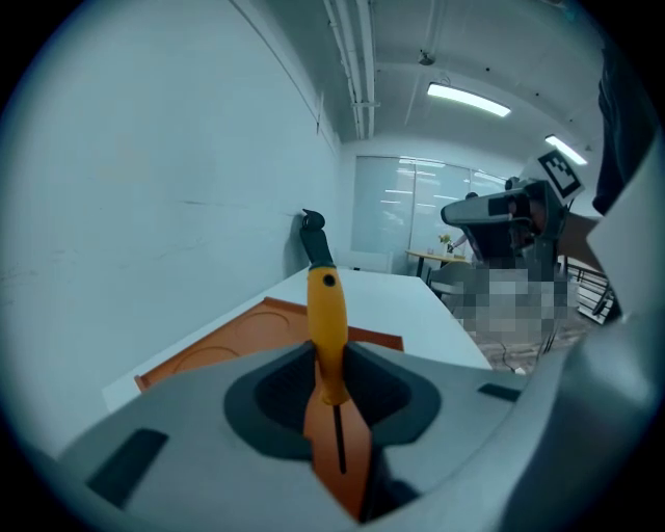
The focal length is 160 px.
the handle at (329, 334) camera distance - 0.10 m.
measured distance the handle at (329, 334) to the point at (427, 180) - 3.29 m.
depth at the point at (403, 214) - 2.58 m.
